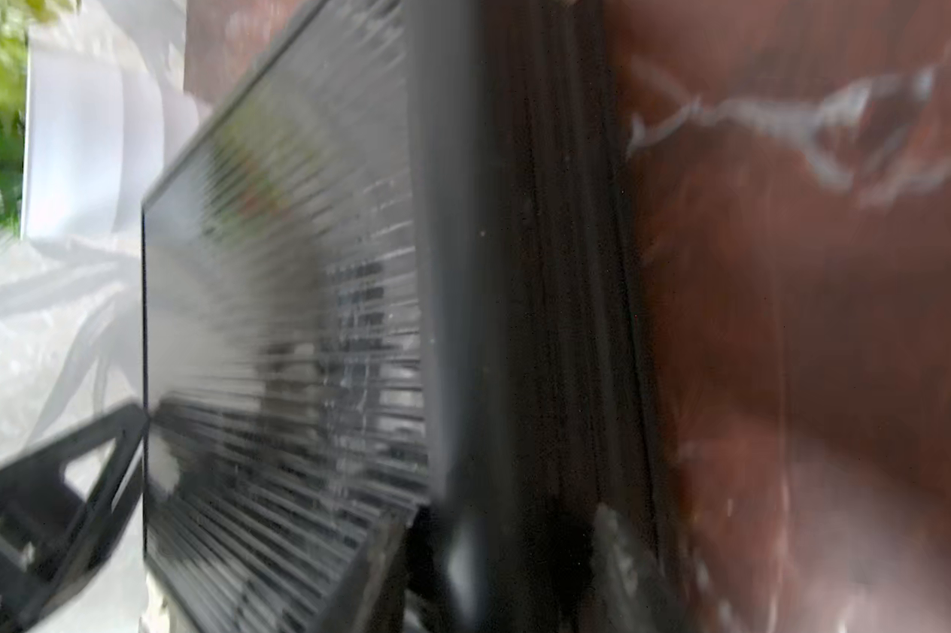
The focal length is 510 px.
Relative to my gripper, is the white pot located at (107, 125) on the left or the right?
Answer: Left
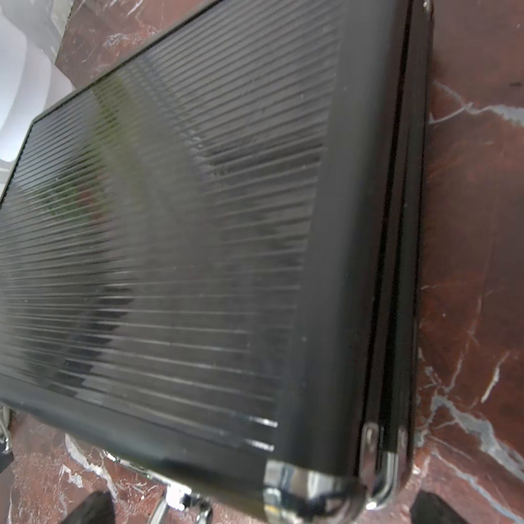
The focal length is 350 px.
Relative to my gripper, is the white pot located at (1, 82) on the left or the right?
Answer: Left
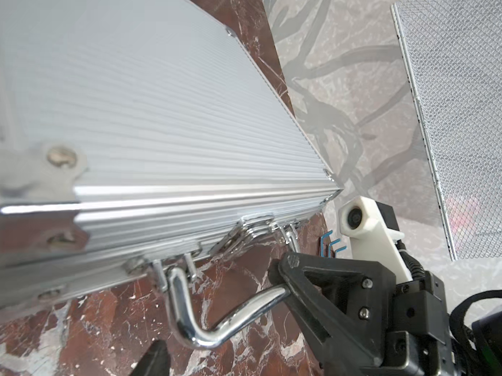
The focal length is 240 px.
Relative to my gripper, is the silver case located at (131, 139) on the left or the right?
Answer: Left
